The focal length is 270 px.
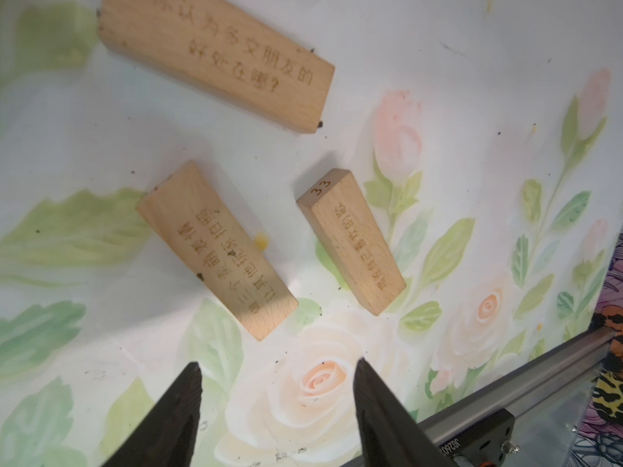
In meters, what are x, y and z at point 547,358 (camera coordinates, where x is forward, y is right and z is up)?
(0.321, 0.248, -0.125)

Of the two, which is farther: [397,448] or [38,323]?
[38,323]

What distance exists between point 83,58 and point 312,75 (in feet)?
0.253

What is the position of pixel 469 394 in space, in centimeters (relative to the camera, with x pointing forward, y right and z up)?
(26.2, 13.9, -13.5)

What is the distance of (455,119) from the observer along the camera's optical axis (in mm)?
163

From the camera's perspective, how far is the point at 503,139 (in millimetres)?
188

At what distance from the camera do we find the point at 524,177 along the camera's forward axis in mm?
211

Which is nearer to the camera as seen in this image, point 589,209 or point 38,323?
point 38,323

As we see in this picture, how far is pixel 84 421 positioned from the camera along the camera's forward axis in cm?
10.6

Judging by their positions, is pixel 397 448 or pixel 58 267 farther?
pixel 58 267

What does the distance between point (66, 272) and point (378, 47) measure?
15.8 centimetres

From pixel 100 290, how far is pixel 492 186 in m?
0.232

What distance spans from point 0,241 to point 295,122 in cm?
10.9

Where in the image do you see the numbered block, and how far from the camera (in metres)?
[351, 240], 0.130 metres

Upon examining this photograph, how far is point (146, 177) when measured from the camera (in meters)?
0.094

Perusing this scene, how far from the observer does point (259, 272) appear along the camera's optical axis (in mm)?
112

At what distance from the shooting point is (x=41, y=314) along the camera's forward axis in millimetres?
88

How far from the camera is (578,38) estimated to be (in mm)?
198
